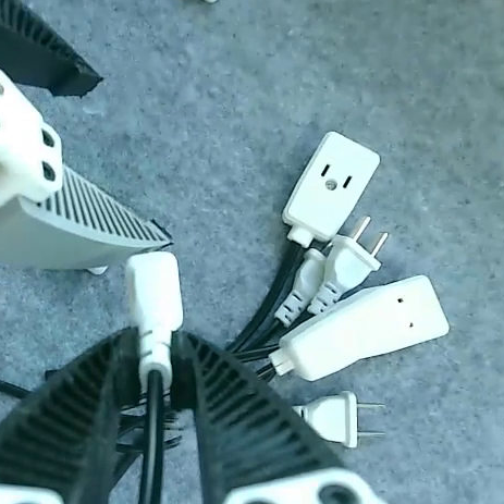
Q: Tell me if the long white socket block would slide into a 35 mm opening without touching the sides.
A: Yes.
